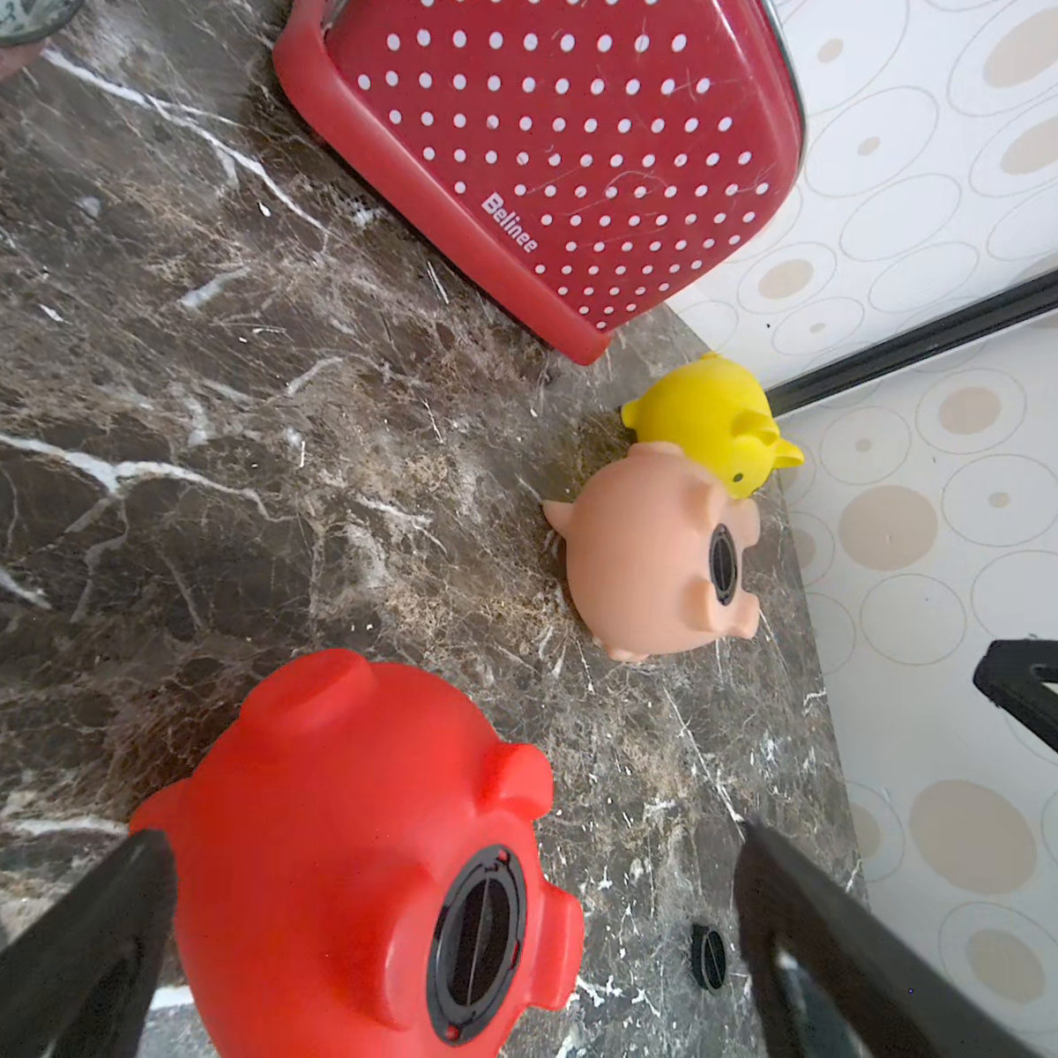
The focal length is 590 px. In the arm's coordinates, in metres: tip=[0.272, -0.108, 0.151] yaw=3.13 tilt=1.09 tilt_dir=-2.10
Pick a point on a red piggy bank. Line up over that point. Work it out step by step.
Red piggy bank: pixel (380, 927)
Spot straight below the gripper: (262, 846)
Error right in the image ≈ 0.015 m
Error up in the image ≈ -0.014 m
Image right, in the arm's axes = (cos(yaw), sin(yaw)) = (cos(3.13), sin(3.13)) = (-1.000, 0.012)
Image up, in the arm's axes = (-sin(yaw), cos(yaw)) = (-0.012, -1.000)
Move = error right · image right + error up · image up = 0.015 · (-1.000, 0.012) + (-0.014) · (-0.012, -1.000) = (-0.015, 0.014) m
New position = tip + move = (0.272, -0.108) + (-0.015, 0.014) = (0.257, -0.094) m
Length of the move = √((-0.015)² + 0.014²) = 0.021 m
Lined up to begin with (within 0.02 m)? 0.021 ≥ 0.02, so no
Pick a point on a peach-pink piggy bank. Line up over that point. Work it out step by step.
Peach-pink piggy bank: pixel (656, 531)
Spot straight below the gripper: (262, 846)
Error right in the image ≈ 0.212 m
Error up in the image ≈ 0.136 m
Image right, in the arm's axes = (cos(yaw), sin(yaw)) = (cos(3.13), sin(3.13)) = (-1.000, 0.012)
Image up, in the arm's axes = (-sin(yaw), cos(yaw)) = (-0.012, -1.000)
Move = error right · image right + error up · image up = 0.212 · (-1.000, 0.012) + 0.136 · (-0.012, -1.000) = (-0.214, -0.133) m
New position = tip + move = (0.272, -0.108) + (-0.214, -0.133) = (0.058, -0.241) m
Length of the move = √((-0.214)² + (-0.133)²) = 0.252 m
Lined up to begin with (within 0.02 m)? 0.252 ≥ 0.02, so no
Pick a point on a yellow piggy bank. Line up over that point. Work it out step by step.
Yellow piggy bank: pixel (703, 409)
Spot straight below the gripper: (262, 846)
Error right in the image ≈ 0.330 m
Error up in the image ≈ 0.268 m
Image right, in the arm's axes = (cos(yaw), sin(yaw)) = (cos(3.13), sin(3.13)) = (-1.000, 0.012)
Image up, in the arm's axes = (-sin(yaw), cos(yaw)) = (-0.012, -1.000)
Move = error right · image right + error up · image up = 0.330 · (-1.000, 0.012) + 0.268 · (-0.012, -1.000) = (-0.333, -0.264) m
New position = tip + move = (0.272, -0.108) + (-0.333, -0.264) = (-0.061, -0.372) m
Length of the move = √((-0.333)² + (-0.264)²) = 0.425 m
Lined up to begin with (within 0.02 m)? 0.425 ≥ 0.02, so no
